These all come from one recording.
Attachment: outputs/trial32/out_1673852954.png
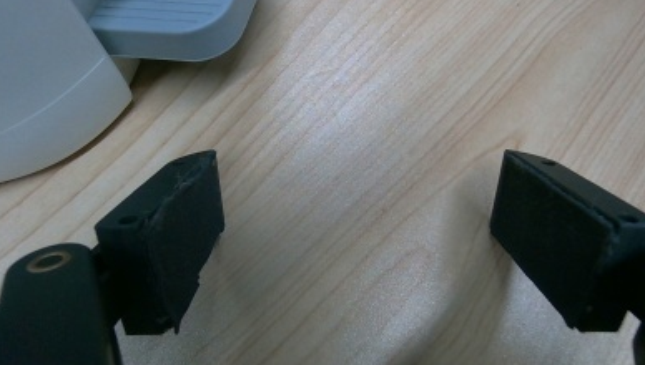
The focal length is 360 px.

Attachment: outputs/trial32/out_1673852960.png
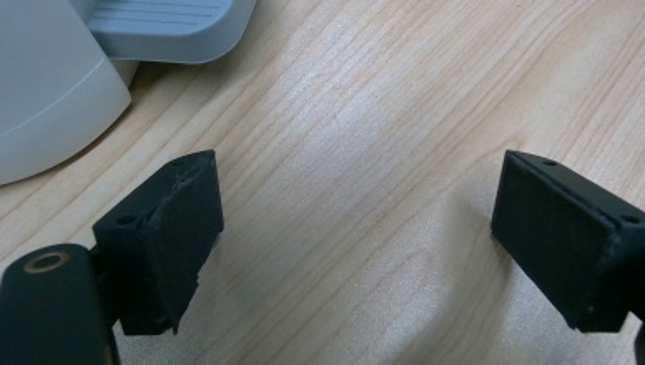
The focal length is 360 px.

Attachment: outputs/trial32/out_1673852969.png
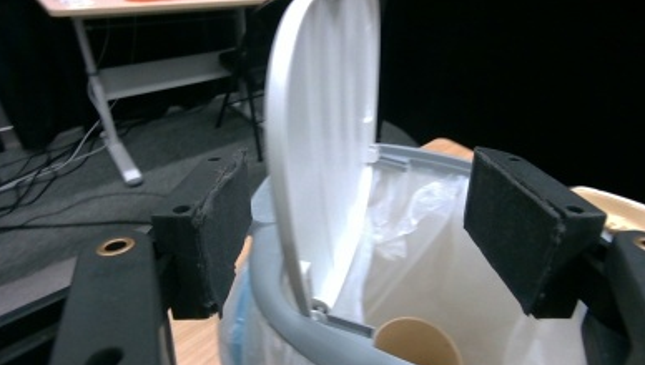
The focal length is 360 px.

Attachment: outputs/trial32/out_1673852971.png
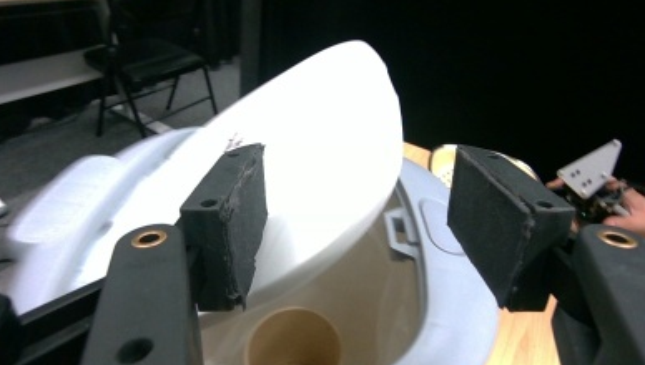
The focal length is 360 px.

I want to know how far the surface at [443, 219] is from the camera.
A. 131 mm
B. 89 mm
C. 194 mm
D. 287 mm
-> C
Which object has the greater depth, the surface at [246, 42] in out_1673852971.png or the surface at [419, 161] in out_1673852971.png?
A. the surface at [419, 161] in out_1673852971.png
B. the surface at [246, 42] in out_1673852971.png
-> B
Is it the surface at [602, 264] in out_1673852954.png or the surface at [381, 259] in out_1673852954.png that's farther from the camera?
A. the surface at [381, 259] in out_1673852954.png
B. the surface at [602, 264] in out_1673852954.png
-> A
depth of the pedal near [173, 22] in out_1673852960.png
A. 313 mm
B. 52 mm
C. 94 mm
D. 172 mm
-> C
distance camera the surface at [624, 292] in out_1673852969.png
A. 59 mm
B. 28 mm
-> A
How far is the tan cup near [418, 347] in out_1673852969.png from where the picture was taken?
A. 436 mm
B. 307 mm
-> B
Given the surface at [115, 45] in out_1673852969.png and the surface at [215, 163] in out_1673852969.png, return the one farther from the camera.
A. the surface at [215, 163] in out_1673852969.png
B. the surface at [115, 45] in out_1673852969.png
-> B
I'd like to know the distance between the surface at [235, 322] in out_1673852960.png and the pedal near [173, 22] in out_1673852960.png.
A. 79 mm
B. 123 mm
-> A
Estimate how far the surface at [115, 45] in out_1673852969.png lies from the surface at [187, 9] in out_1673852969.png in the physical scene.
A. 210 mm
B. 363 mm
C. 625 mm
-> C
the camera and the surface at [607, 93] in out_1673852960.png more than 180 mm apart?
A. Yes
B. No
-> B
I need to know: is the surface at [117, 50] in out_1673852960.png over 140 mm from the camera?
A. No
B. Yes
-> A
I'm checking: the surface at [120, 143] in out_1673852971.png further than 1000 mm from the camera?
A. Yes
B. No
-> A
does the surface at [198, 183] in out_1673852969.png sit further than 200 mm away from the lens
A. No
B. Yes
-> A
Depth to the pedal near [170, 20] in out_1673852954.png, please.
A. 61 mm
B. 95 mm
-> B
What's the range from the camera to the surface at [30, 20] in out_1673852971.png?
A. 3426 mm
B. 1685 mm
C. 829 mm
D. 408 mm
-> B
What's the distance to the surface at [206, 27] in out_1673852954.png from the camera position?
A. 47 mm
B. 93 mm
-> B
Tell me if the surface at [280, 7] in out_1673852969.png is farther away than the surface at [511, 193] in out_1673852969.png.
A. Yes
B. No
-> A
